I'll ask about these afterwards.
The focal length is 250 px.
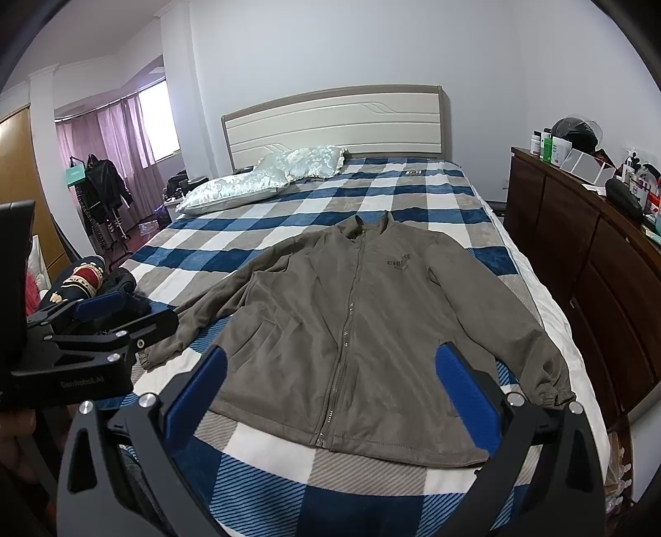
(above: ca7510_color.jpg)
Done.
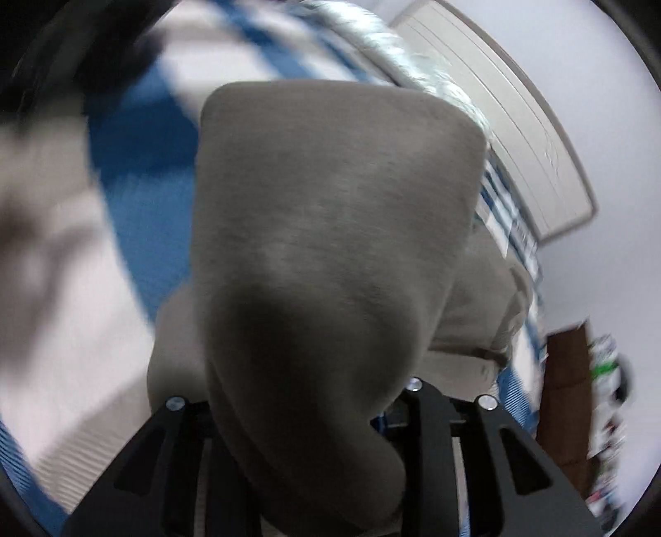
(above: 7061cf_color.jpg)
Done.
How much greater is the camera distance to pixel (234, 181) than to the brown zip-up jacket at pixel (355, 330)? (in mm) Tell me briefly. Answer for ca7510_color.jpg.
Close to 827 millimeters.
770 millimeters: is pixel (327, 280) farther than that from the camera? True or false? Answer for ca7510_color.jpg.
False
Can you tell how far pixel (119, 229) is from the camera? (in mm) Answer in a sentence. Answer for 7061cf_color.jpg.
Its depth is about 141 millimeters.
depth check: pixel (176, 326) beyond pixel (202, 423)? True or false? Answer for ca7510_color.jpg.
False
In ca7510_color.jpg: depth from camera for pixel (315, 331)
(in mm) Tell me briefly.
Approximately 471 millimeters.
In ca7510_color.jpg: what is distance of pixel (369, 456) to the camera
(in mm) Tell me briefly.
290 millimeters or so.
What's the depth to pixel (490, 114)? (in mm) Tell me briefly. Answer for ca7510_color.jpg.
Approximately 1260 millimeters.
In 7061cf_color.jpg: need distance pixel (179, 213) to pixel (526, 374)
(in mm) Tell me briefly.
Just about 806 millimeters.
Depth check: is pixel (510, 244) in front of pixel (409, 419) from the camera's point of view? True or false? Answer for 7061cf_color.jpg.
False
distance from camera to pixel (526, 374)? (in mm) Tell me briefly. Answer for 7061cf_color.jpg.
507 millimeters from the camera.
